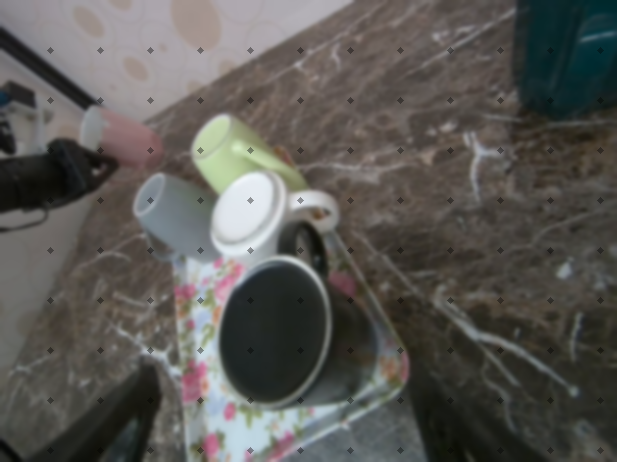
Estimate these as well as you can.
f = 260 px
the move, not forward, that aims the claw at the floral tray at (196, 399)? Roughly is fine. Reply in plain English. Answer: Adjust 9 cm to the left and 18 cm down.
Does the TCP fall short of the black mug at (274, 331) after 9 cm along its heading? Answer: no
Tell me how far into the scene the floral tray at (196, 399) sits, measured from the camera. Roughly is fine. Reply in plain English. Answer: Approximately 26 cm.
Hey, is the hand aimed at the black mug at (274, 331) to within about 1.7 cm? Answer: no
